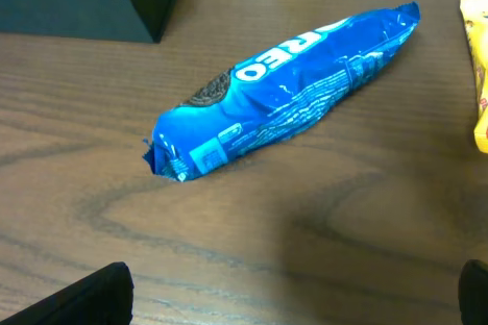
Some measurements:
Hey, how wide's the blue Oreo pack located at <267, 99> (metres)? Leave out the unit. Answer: 0.052
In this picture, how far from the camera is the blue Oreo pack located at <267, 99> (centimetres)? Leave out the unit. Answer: 19.3
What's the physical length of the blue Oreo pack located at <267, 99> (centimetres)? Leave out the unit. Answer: 17.3
